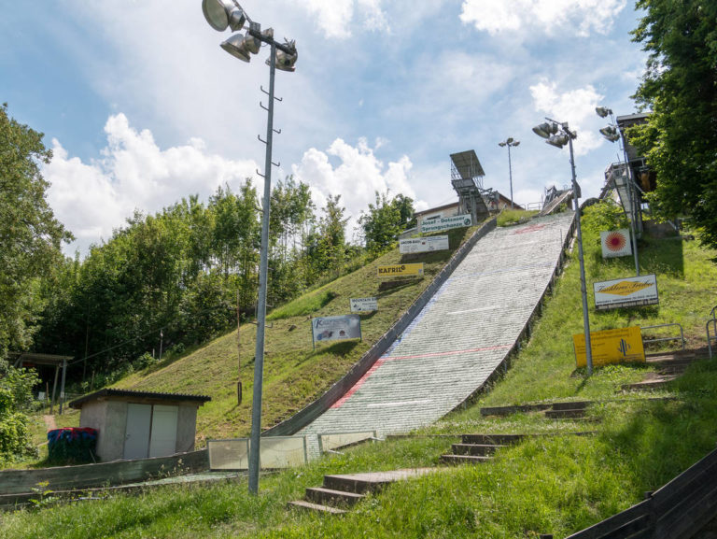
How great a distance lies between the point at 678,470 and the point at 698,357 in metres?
12.5

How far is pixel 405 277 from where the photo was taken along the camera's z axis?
40.4m

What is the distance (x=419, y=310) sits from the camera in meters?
33.4

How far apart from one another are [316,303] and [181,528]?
32.9 metres

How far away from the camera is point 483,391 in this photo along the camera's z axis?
20406 millimetres

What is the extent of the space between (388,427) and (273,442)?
695cm

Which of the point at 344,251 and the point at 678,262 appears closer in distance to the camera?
the point at 678,262

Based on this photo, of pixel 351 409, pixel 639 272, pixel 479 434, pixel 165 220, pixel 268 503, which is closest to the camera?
pixel 268 503

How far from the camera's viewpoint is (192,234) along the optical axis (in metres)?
58.2

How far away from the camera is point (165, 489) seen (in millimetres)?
10867

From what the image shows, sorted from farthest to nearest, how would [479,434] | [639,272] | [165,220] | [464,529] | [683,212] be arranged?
[165,220] > [639,272] > [683,212] > [479,434] > [464,529]

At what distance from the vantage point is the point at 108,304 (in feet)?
169

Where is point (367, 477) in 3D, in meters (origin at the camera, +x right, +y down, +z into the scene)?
(0.14, 3.23, 8.52)

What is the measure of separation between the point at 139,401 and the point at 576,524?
16292mm

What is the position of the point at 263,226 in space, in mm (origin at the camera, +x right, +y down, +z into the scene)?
(-1914, -867, 11086)

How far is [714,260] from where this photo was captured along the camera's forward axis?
1662cm

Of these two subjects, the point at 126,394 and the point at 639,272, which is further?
the point at 639,272

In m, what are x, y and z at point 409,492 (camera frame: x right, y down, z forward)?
(0.68, 2.97, 7.30)

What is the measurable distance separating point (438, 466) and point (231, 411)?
15686 millimetres

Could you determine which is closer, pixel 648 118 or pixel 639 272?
pixel 648 118

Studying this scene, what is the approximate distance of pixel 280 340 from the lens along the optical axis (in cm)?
3441

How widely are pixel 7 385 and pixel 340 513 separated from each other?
72.8 ft

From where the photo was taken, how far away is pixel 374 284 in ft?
136
